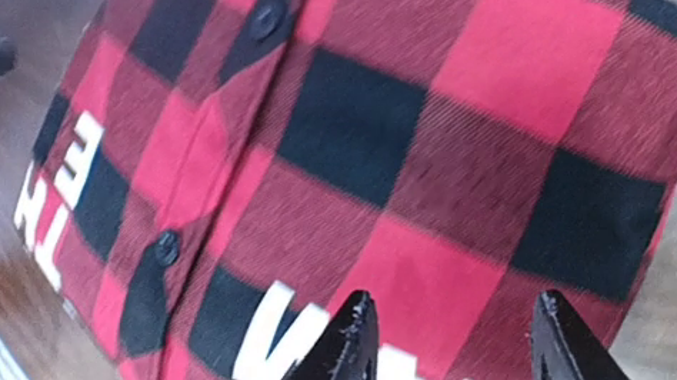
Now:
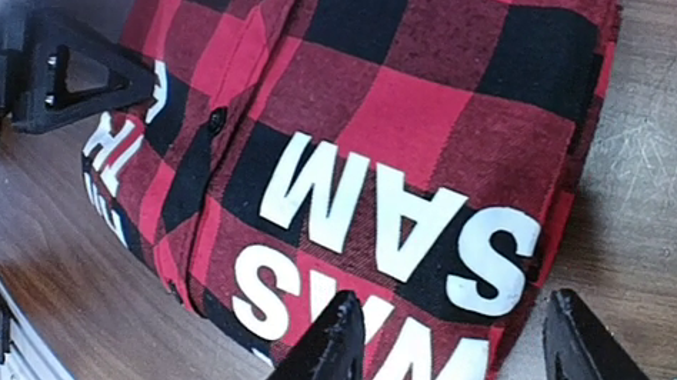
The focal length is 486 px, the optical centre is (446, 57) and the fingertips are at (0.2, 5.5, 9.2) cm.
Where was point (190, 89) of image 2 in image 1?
[131, 187]
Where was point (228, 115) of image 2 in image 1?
[182, 246]
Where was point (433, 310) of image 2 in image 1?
out of view
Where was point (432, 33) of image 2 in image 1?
[450, 176]
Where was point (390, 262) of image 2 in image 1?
out of view
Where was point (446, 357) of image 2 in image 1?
out of view
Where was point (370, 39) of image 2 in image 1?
[366, 172]
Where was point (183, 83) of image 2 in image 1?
[122, 176]
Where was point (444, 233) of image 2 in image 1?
out of view
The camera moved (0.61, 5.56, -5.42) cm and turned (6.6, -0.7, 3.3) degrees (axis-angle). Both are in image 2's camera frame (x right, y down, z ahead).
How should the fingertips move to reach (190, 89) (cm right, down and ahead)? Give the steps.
Match in image 1: (131, 187)
Lens distortion: too large to triangulate
Estimated depth ≈ 20.2 cm
Right of the camera ≈ -11.8 cm
Down from the camera ≈ 1.5 cm
From the fingertips = (right, down, depth) - fingertips = (-11.8, 1.5, 20.2) - (0.2, 5.5, 9.2) = (-12.0, -4.0, 11.0) cm
Between the fingers? no
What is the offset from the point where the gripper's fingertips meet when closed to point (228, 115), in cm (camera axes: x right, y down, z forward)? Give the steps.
Match in image 1: (182, 246)
Lens distortion: too large to triangulate
Estimated depth ≈ 18.6 cm
Right of the camera ≈ -9.0 cm
Down from the camera ≈ 2.4 cm
From the fingertips = (right, down, depth) - fingertips = (-9.0, 2.4, 18.6) - (0.2, 5.5, 9.2) = (-9.2, -3.1, 9.4) cm
Between the fingers? no
